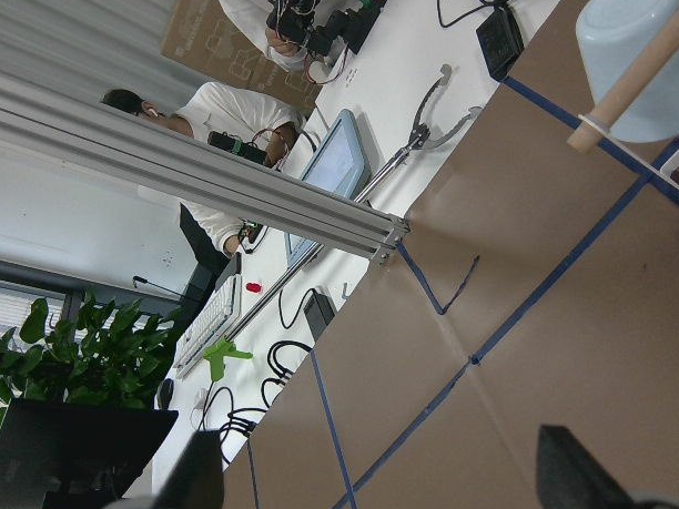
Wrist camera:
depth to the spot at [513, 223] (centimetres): 53.7
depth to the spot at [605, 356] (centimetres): 41.7
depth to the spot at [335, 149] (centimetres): 104.4
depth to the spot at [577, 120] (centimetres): 50.3
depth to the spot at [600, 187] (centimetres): 46.2
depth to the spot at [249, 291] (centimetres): 125.8
